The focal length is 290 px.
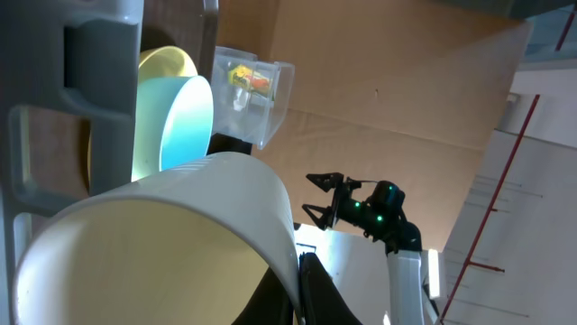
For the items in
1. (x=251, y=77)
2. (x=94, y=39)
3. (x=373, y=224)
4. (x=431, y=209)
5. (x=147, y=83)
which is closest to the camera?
(x=94, y=39)

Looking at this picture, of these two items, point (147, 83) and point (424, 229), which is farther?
point (424, 229)

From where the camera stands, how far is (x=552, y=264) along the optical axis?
310.6cm

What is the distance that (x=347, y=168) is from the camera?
1.042 meters

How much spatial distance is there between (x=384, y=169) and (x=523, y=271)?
3.305 metres

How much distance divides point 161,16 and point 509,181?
3679mm

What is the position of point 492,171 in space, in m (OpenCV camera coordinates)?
(2.171, 0.087, 3.123)

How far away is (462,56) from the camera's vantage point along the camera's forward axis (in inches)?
35.81

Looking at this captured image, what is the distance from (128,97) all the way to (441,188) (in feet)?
3.644

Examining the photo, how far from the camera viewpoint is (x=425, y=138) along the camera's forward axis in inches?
39.00

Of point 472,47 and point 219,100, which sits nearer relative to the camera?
point 219,100

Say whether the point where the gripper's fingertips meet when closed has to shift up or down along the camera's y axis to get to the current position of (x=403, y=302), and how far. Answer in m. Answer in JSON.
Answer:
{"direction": "down", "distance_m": 0.251}

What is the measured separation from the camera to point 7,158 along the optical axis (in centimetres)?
10.1

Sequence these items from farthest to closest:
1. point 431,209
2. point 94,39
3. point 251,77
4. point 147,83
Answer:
point 431,209 > point 251,77 > point 147,83 > point 94,39

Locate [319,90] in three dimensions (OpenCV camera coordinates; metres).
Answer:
(0.096, -0.240, 0.977)

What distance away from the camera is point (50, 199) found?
10.8cm

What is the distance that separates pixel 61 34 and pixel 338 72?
931 mm

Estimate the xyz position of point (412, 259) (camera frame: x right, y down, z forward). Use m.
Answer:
(0.258, 0.204, 0.618)

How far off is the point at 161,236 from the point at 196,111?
0.661ft

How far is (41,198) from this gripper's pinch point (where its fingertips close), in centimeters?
9.5

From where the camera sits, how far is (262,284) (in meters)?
0.071

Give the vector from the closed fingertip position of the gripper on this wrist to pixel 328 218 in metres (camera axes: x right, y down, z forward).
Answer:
(0.093, 0.103, 0.622)

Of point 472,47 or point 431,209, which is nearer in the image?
point 472,47

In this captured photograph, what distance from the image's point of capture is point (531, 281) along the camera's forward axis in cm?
319.1

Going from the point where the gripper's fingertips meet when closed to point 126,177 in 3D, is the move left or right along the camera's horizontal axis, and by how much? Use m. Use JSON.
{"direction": "left", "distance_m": 0.059}

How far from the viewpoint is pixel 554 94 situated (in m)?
2.537

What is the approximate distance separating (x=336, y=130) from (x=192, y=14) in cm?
72.5
